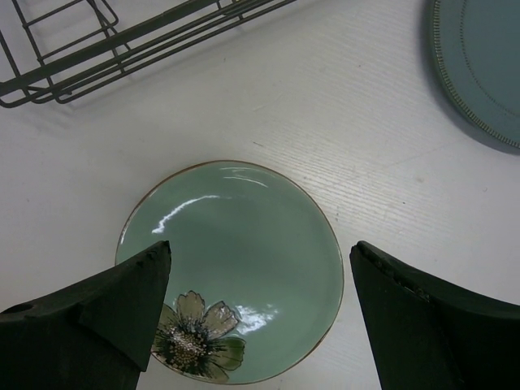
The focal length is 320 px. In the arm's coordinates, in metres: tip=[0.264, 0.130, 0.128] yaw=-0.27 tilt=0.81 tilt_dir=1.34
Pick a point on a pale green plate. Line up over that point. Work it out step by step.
Pale green plate: pixel (255, 292)
Spot straight below the gripper: (268, 217)
Offset right in the picture ~ -0.013 m
Offset up in the picture ~ -0.069 m
Picture right, in the arm's axes = (cos(yaw), sin(yaw)) = (cos(-0.27), sin(-0.27)) = (0.964, -0.267)
Picture up, in the arm's axes = (-sin(yaw), cos(yaw)) = (0.267, 0.964)
Move = offset right * picture right + offset up * picture up = -0.013 * (0.964, -0.267) + (-0.069) * (0.267, 0.964) = (-0.031, -0.063) m
Target = tip + move = (0.264, 0.130) + (-0.031, -0.063) = (0.233, 0.067) m
Distance to move = sqrt((-0.031)**2 + (-0.063)**2) = 0.070 m
Lined up already (within 0.02 m)? 0.070 >= 0.02, so no
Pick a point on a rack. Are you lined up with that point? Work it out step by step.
Rack: pixel (154, 49)
Spot straight below the gripper: (268, 217)
Offset right in the picture ~ -0.091 m
Offset up in the picture ~ 0.142 m
Picture right, in the arm's axes = (cos(yaw), sin(yaw)) = (cos(-0.27), sin(-0.27)) = (0.964, -0.267)
Picture up, in the arm's axes = (-sin(yaw), cos(yaw)) = (0.267, 0.964)
Move = offset right * picture right + offset up * picture up = -0.091 * (0.964, -0.267) + 0.142 * (0.267, 0.964) = (-0.050, 0.161) m
Target = tip + move = (0.264, 0.130) + (-0.050, 0.161) = (0.214, 0.291) m
Distance to move = sqrt((-0.050)**2 + 0.161**2) = 0.169 m
Lined up (within 0.02 m)? 0.169 >= 0.02, so no
